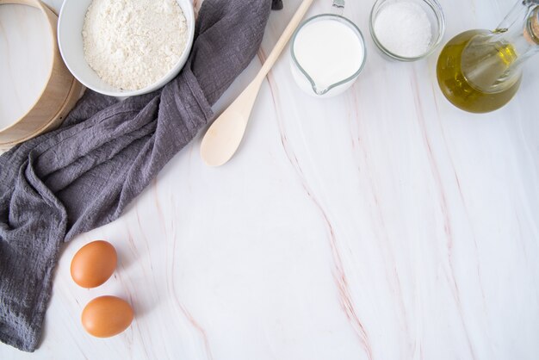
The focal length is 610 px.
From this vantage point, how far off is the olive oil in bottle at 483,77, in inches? 25.2 in
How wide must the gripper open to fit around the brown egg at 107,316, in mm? 43 mm
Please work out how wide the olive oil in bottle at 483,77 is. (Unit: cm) 9.1 cm
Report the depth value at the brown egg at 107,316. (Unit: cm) 65.0 cm
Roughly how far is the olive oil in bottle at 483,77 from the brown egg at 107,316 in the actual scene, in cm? 47.4 cm
